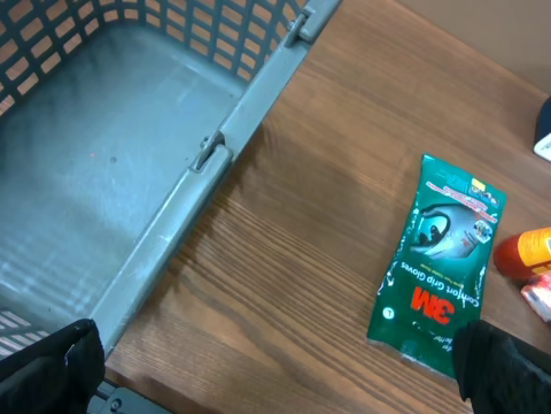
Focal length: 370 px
<question>How wide does the green pouch at pixel column 432, row 289 measure?</question>
<answer>12.5cm</answer>
<question>What's the depth of the green pouch at pixel column 432, row 289 in this frame?</question>
<answer>47.3cm</answer>
<question>Give an estimate of the distance between the green pouch at pixel column 432, row 289 and the sauce bottle at pixel column 543, row 251.</question>
<answer>14.5cm</answer>
